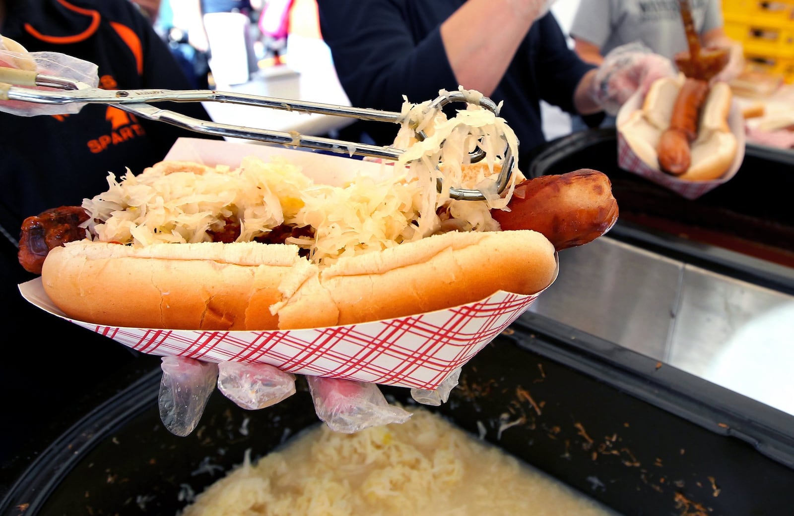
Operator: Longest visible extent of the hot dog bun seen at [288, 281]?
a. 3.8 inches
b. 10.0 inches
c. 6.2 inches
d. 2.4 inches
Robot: c
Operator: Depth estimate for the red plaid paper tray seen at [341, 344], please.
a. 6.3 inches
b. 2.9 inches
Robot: a
